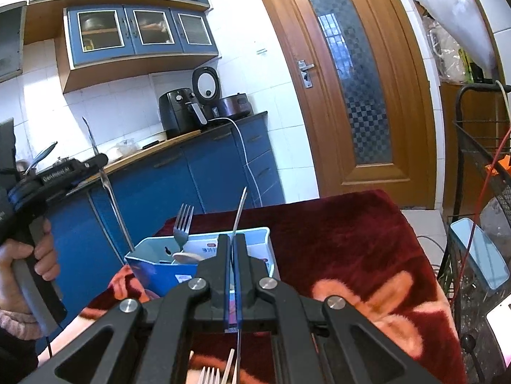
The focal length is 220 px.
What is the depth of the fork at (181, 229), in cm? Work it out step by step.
Actual size ≈ 5.7 cm
Endpoints: (178, 245), (186, 204)
Size in the image = √((186 - 178)² + (245 - 204)²) = 42 px
Depth = focal length × actual size / size in the image = 220 × 5.7 / 42 = 29.9 cm
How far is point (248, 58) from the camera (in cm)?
139.3
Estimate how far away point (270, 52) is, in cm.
128.7
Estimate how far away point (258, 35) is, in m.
1.271
